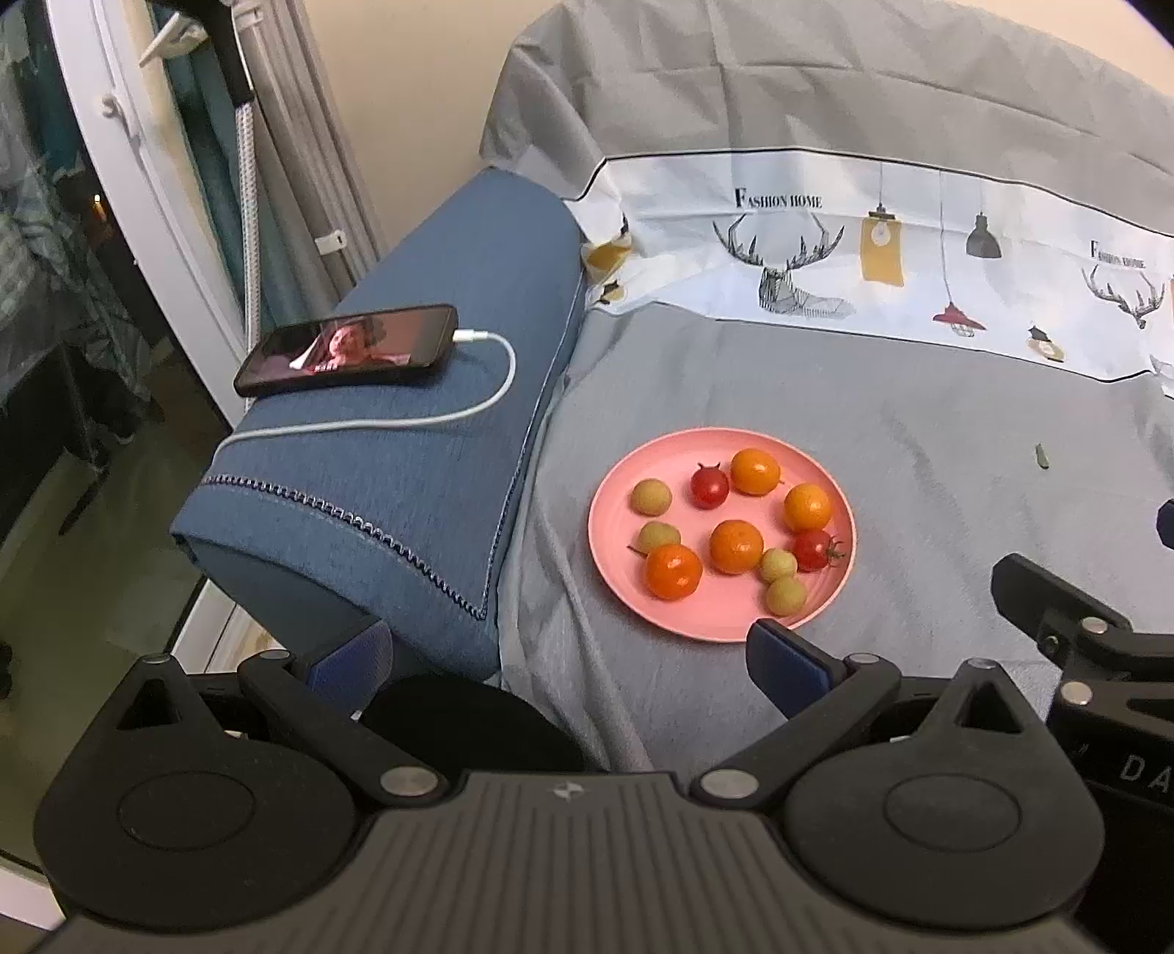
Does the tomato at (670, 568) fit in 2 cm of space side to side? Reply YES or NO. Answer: NO
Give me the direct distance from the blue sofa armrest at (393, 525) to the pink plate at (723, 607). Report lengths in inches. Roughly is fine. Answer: 9
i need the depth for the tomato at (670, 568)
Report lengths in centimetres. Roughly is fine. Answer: 35
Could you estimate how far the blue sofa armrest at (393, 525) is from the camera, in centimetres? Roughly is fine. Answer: 28
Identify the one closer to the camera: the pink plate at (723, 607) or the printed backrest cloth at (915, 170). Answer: pink plate
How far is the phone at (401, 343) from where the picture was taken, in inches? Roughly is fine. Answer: 13
